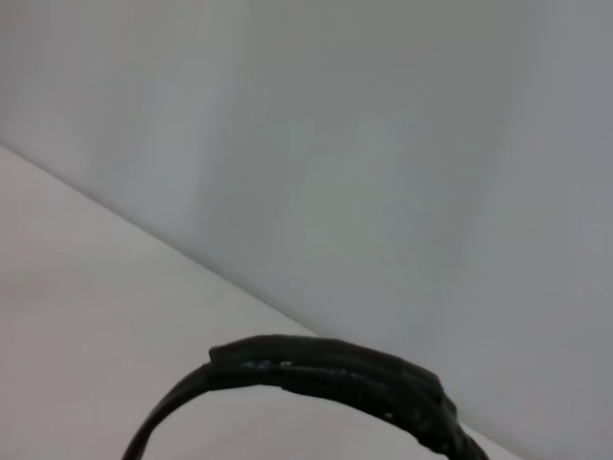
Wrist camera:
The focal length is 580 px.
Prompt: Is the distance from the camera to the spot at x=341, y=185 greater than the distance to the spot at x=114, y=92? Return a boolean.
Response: False

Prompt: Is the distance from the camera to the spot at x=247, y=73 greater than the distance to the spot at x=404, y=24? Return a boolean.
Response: True

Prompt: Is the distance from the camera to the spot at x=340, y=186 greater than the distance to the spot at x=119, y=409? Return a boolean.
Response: True

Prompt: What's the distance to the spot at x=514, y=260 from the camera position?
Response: 16.9 in, roughly.

